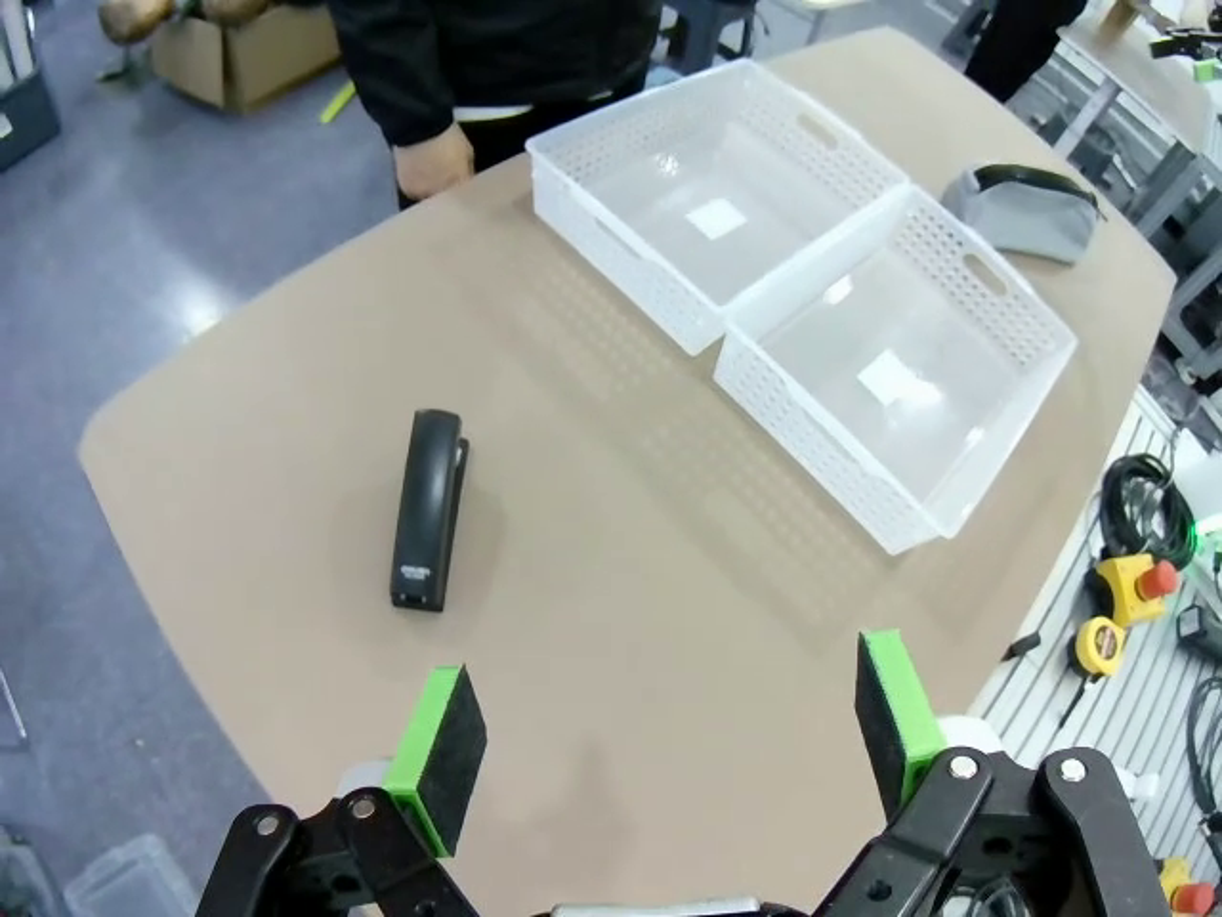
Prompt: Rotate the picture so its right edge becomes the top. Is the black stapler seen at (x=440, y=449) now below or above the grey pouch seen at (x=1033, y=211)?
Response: below

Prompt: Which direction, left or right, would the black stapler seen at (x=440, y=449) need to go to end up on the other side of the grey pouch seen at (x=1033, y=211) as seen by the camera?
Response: right

